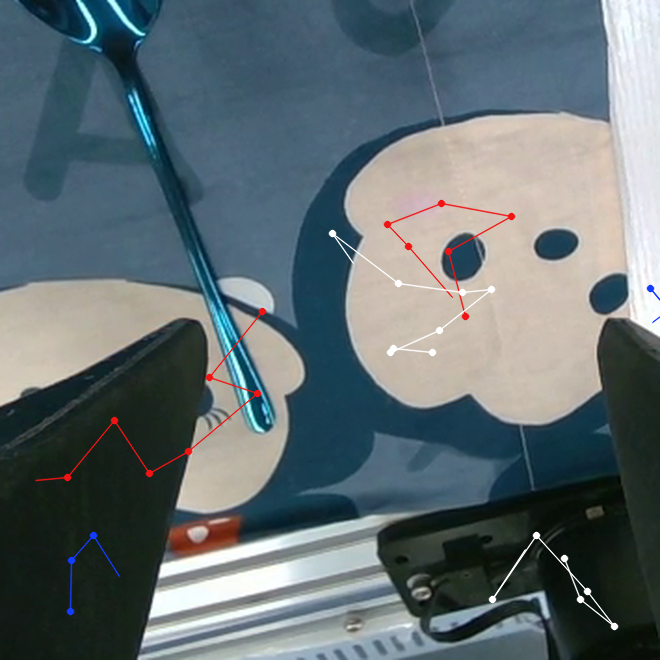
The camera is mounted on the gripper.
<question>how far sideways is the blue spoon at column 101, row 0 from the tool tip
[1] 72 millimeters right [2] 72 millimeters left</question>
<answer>2</answer>
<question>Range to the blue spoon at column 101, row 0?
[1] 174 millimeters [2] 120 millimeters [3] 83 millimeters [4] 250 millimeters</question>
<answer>1</answer>
